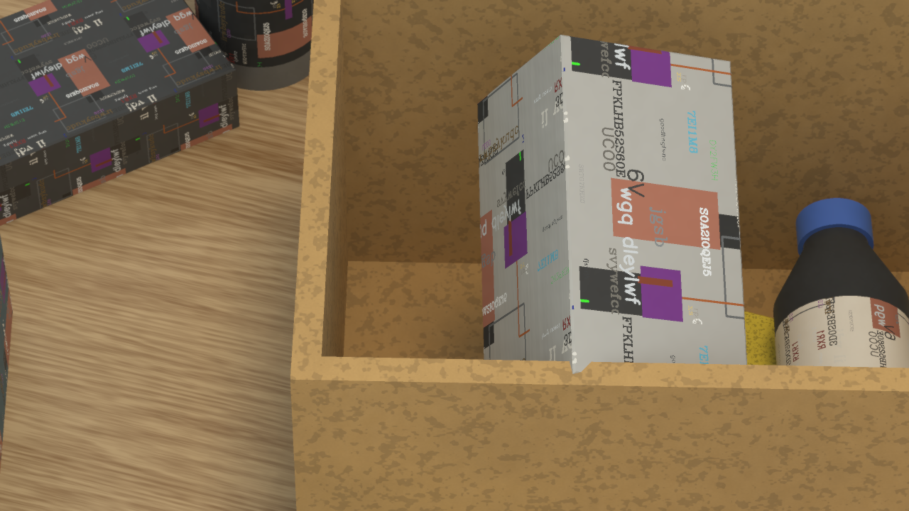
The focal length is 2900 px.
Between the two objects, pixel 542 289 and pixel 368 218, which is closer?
pixel 542 289

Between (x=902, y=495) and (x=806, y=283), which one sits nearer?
(x=902, y=495)

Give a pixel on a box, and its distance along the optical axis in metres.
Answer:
(611,209), 0.987 metres

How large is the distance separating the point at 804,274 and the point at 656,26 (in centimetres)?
11.2

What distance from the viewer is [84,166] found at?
1223 millimetres

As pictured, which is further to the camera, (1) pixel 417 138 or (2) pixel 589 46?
(1) pixel 417 138

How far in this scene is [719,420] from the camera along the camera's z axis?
973mm

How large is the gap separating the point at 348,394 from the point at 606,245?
0.10 meters

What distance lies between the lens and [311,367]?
0.96 meters

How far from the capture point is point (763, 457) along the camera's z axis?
98.9 centimetres

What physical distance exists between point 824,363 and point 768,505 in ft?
0.31

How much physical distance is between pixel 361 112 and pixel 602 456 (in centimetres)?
21.3

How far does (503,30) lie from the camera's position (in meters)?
1.10

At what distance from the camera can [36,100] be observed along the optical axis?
1.22m

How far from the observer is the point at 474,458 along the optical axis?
3.253 feet

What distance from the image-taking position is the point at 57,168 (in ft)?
3.99

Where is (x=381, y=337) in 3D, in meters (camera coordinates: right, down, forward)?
(-0.030, 0.033, 1.183)

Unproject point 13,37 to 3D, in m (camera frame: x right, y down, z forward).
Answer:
(-0.189, -0.094, 1.242)
